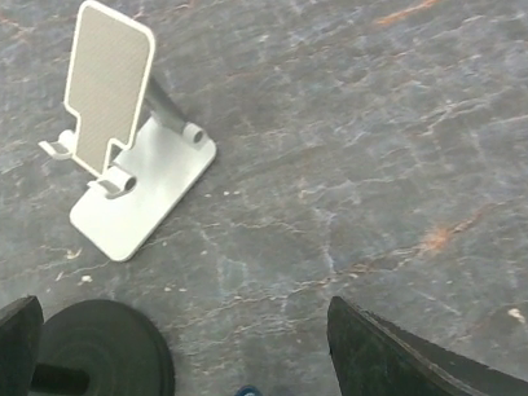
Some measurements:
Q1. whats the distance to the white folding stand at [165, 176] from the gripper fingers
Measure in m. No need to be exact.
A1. 0.22

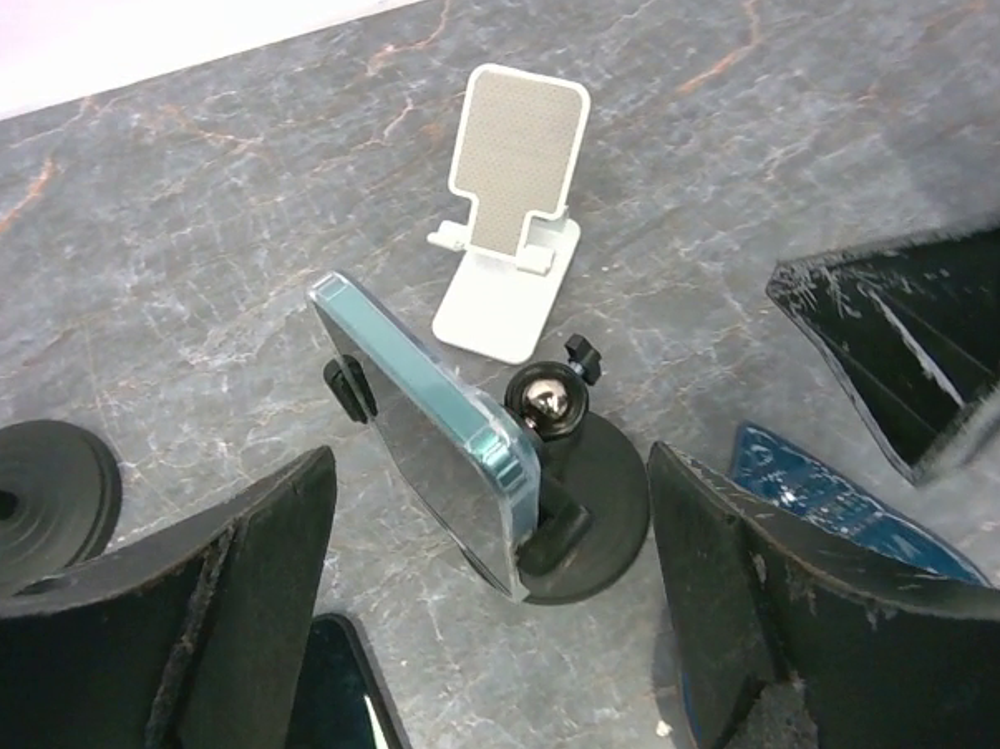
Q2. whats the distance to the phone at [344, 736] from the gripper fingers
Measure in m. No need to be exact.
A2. 0.24

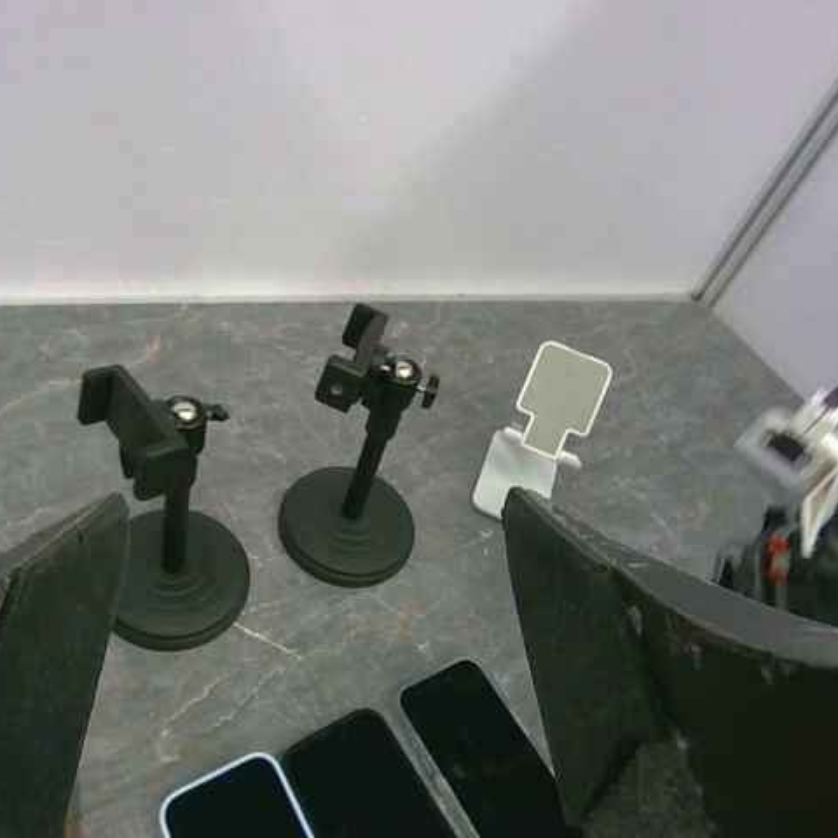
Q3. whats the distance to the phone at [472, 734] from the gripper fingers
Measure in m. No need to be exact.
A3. 0.37

